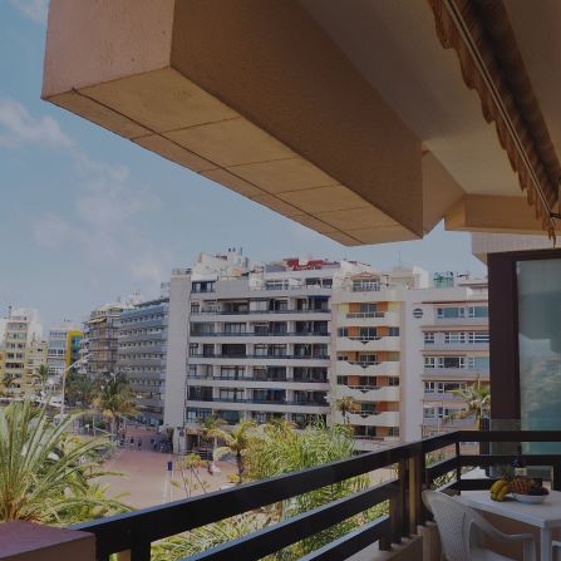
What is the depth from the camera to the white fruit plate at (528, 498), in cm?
336.9
